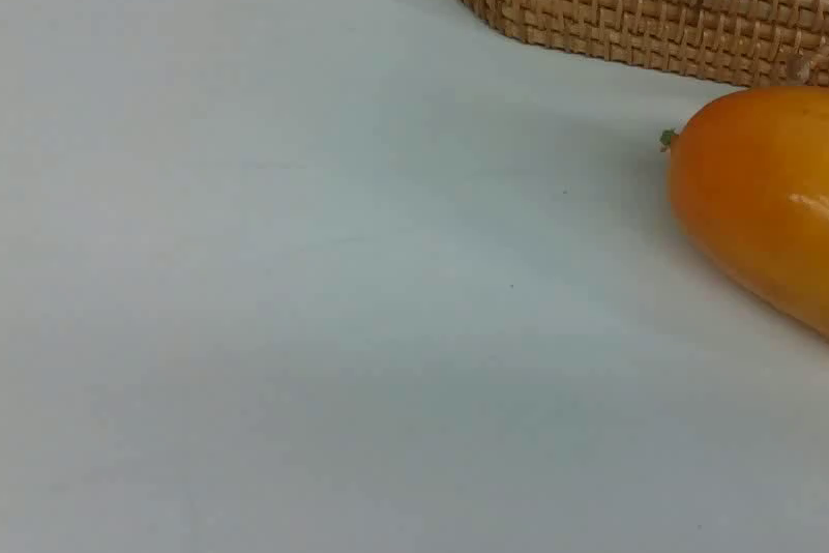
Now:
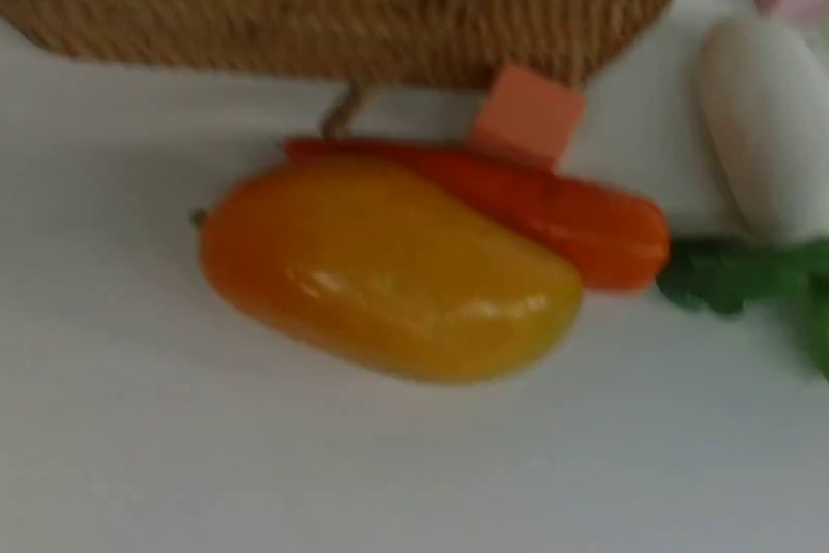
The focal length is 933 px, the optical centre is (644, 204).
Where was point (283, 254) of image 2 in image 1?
[769, 157]
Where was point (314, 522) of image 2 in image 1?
[788, 523]
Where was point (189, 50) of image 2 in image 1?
[629, 33]
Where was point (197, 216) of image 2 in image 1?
[638, 180]
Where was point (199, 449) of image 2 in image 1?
[649, 416]
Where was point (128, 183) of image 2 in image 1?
[563, 158]
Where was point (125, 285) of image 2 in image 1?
[564, 244]
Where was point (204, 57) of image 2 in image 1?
[639, 45]
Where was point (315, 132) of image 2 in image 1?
hidden
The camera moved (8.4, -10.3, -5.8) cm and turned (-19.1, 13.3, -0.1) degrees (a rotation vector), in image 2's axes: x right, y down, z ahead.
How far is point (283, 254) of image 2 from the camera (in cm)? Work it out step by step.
In image 1: (769, 157)
Lens distortion: small
With the camera's turn undone = (769, 157) rotated by (19.1, -13.3, 0.1) degrees = (551, -173)
Parallax in y = -173 − 254 = -427 px
Pixels from centre = -173 − 204 = -377 px
Depth = (focal length × move down − pixels from centre × move ahead) ÷ parallax = (933 × (-10.3) − (-377) × (-5.8)) ÷ (-427) = (-9609.9 − 2186.6) ÷ (-427) = -11796.5 ÷ (-427) = 27.6 cm
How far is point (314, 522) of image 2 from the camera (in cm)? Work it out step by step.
In image 1: (788, 523)
Lens distortion: small
With the camera's turn undone = (788, 523) rotated by (19.1, -13.3, 0.1) degrees = (566, 198)
Parallax in y = 198 − 522 = -324 px
Pixels from centre = 198 − 204 = -6 px
Depth = (focal length × move down − pixels from centre × move ahead) ÷ parallax = (933 × (-10.3) − (-6) × (-5.8)) ÷ (-324) = (-9609.9 − 34.8) ÷ (-324) = -9644.7 ÷ (-324) = 29.8 cm
